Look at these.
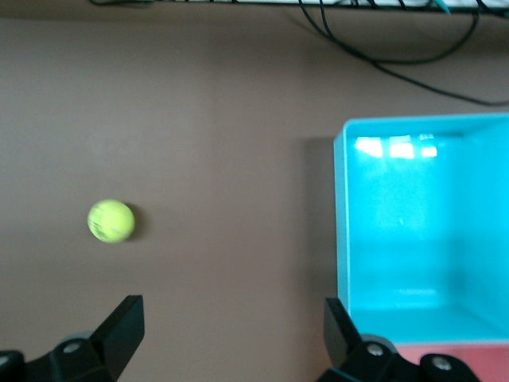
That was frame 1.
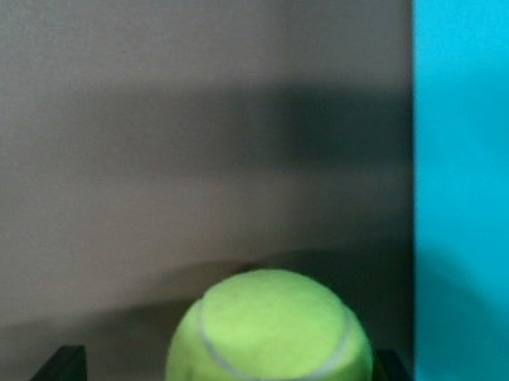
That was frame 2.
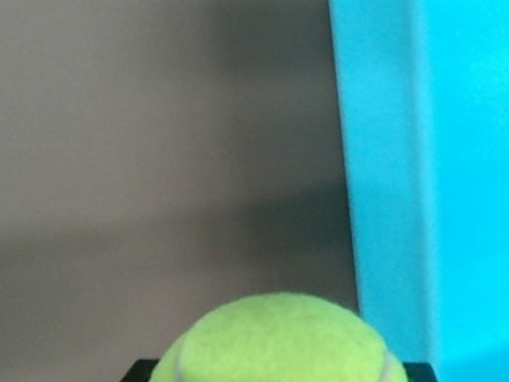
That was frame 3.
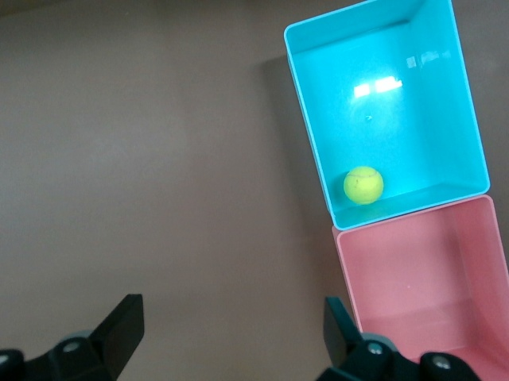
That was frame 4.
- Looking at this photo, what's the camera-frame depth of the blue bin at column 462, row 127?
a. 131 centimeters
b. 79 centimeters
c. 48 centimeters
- c
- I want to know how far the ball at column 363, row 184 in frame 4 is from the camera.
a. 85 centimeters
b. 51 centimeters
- b
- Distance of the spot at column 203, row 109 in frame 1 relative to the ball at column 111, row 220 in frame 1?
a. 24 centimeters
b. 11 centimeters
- a
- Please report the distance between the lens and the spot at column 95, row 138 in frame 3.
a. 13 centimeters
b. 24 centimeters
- b
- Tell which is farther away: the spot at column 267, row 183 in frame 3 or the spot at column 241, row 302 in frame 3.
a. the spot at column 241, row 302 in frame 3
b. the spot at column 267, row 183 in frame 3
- b
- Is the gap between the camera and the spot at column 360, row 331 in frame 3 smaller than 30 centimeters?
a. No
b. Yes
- b
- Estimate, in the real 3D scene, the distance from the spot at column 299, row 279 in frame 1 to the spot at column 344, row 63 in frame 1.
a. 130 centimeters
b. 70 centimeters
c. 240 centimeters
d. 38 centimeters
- d
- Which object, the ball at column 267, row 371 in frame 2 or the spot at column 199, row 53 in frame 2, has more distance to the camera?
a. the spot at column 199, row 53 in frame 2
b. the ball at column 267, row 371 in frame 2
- a
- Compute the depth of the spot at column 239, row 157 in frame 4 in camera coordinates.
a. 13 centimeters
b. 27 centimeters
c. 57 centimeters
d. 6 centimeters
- c
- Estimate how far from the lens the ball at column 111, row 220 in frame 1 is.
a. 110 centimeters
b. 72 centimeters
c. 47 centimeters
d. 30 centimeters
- c
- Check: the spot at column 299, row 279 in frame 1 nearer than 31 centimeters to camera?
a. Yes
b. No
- b
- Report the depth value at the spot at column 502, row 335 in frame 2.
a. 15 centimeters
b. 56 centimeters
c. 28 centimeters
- a
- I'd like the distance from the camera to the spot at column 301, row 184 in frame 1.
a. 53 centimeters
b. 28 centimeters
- a
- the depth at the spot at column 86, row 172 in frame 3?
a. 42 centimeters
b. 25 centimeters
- b
